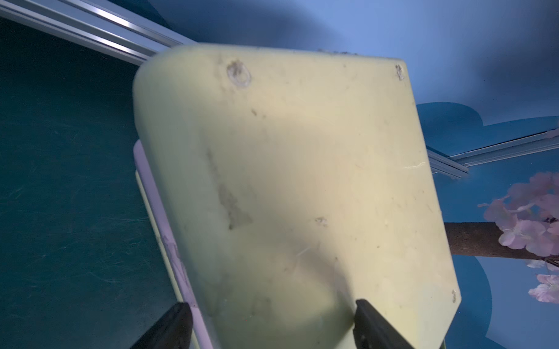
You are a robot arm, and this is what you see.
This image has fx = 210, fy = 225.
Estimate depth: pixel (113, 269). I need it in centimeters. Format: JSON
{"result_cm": 21.8}
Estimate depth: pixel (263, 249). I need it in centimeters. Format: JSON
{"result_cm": 7.6}
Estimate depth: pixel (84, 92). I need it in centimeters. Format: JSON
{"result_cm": 22.3}
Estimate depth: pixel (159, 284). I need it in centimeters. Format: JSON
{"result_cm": 24.0}
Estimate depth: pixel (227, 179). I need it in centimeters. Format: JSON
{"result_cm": 7.2}
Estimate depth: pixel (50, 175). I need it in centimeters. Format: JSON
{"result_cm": 20.0}
